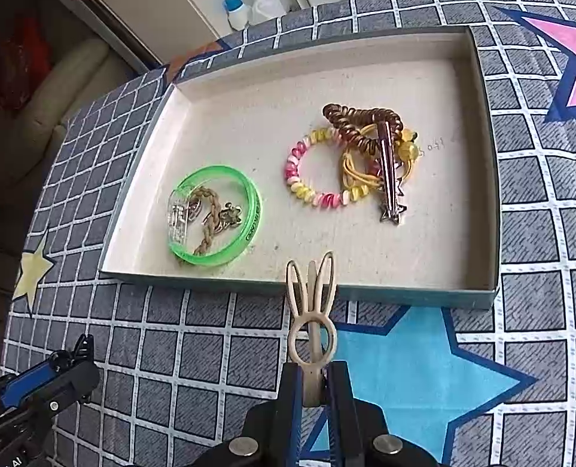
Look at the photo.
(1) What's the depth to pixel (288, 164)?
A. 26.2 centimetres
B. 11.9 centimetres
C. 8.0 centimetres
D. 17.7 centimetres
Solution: A
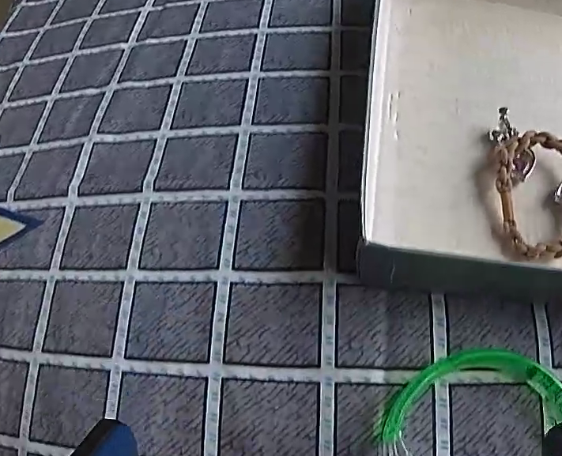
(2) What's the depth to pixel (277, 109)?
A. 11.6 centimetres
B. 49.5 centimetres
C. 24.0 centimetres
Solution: C
